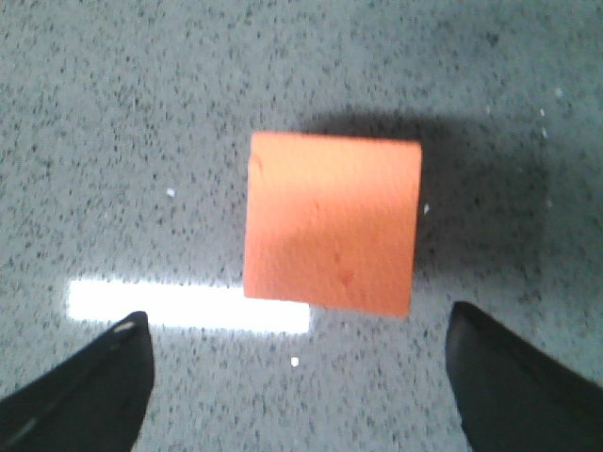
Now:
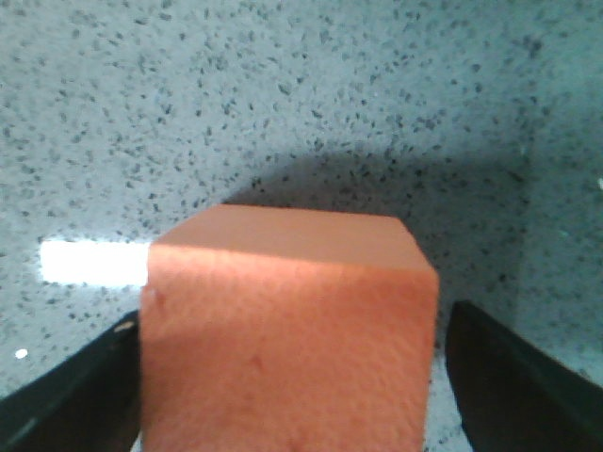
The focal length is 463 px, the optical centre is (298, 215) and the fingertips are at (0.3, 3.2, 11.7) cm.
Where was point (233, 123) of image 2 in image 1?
[290, 94]
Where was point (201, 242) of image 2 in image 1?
[284, 133]
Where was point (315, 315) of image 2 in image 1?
[350, 175]
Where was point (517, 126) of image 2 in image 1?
[484, 94]
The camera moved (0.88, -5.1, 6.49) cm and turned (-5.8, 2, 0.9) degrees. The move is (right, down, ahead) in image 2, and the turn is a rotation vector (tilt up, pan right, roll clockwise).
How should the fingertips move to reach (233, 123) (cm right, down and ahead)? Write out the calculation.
Match in image 1: (290, 94)
Lens distortion: small
With the camera's turn undone = (290, 94) rotated by (5.8, -2, -0.9) degrees = (271, 42)
Disparity in y = 42 − 123 = -81 px
Pixels from centre = 42 − 215 = -173 px
Depth = (focal length × move down − pixels from centre × move ahead) / disparity = (463 × (-5.1) − (-173) × 6.49) / (-81) = (-2361.3 − (-1122.77)) / (-81) = -1238.53 / (-81) = 15.3 cm
Right of the camera = (x − centre x) × depth / focal length = (233 − 298) × 15.3 / 463 = -2.1 cm
Down from the camera = (y − centre y) × depth / focal length = (123 − 215) × 15.3 / 463 = -3.0 cm
From the fingertips = (right, down, depth) − fingertips = (-2.1, -3.0, 15.3) − (0.3, 3.2, 11.7) = (-2.4, -6.2, 3.6) cm
Would closing now pinch that exact spot? no
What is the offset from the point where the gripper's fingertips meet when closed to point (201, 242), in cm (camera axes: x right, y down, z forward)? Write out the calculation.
Match in image 1: (284, 133)
Lens distortion: small
With the camera's turn undone = (284, 133) rotated by (5.8, -2, -0.9) degrees = (266, 84)
Disparity in y = 84 − 242 = -158 px
Pixels from centre = 84 − 215 = -131 px
Depth = (focal length × move down − pixels from centre × move ahead) / disparity = (463 × (-5.1) − (-131) × 6.49) / (-158) = (-2361.3 − (-850.19)) / (-158) = -1511.11 / (-158) = 9.6 cm
Right of the camera = (x − centre x) × depth / focal length = (201 − 298) × 9.6 / 463 = -2.0 cm
Down from the camera = (y − centre y) × depth / focal length = (242 − 215) × 9.6 / 463 = 0.6 cm
From the fingertips = (right, down, depth) − fingertips = (-2.0, 0.6, 9.6) − (0.3, 3.2, 11.7) = (-2.3, -2.6, -2.1) cm
Would closing now pinch that exact spot? no
